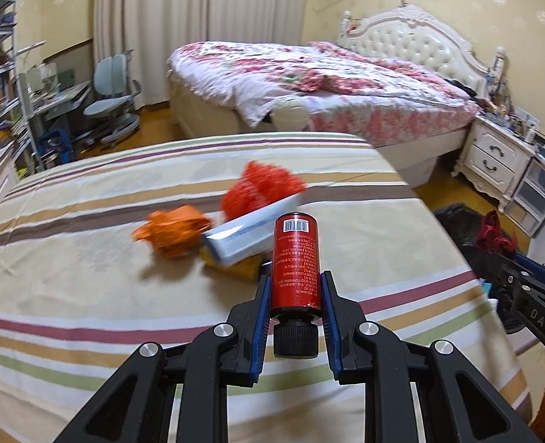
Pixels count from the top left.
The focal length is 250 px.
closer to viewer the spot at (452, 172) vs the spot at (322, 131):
spot at (322, 131)
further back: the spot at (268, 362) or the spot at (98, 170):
spot at (98, 170)
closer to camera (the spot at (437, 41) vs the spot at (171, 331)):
spot at (171, 331)
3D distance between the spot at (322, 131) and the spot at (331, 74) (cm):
30.1
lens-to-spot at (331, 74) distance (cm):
77.7
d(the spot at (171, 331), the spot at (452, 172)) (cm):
207.4
